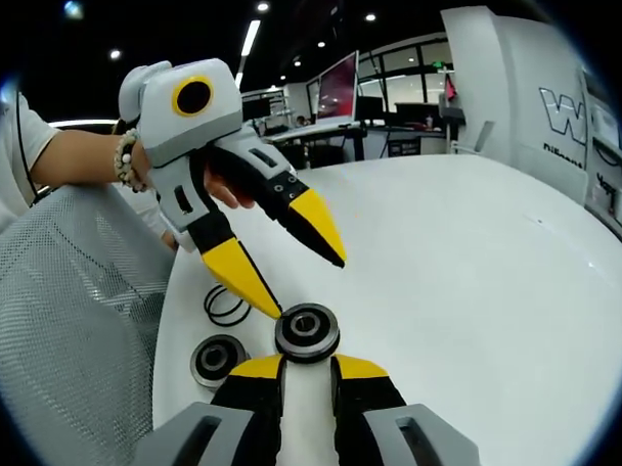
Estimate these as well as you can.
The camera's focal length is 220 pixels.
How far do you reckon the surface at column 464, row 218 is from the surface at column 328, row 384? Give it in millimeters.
275 millimeters
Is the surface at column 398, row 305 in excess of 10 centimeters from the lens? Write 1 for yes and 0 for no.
1
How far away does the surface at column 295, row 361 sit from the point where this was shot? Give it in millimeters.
121 millimeters
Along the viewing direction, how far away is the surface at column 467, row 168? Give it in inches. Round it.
18 inches
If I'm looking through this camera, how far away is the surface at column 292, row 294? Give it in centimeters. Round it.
18 centimeters
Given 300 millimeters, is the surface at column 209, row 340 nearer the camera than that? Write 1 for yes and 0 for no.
1
